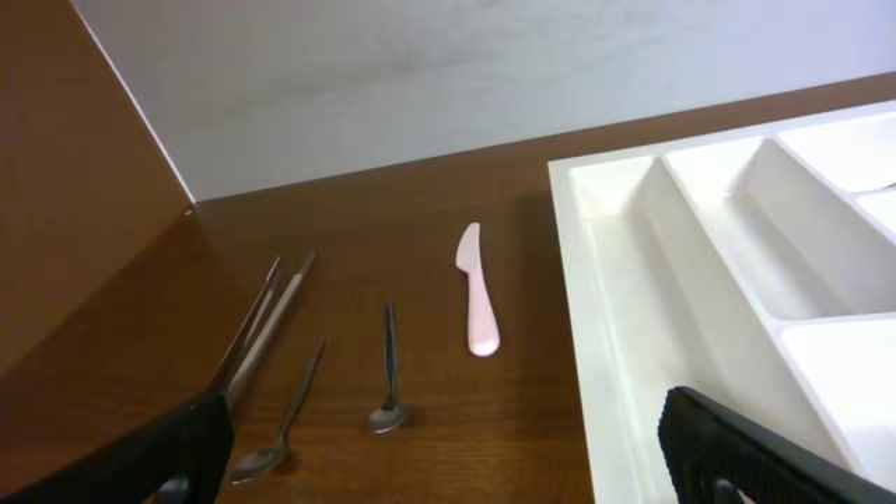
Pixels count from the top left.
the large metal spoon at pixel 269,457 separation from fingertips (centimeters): 23.8
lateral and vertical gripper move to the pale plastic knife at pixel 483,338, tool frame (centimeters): right: 2.4, down: 12.0
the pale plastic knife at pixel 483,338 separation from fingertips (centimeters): 22.4
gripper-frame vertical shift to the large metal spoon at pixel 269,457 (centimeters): down: 16.7
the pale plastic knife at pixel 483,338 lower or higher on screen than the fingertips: higher
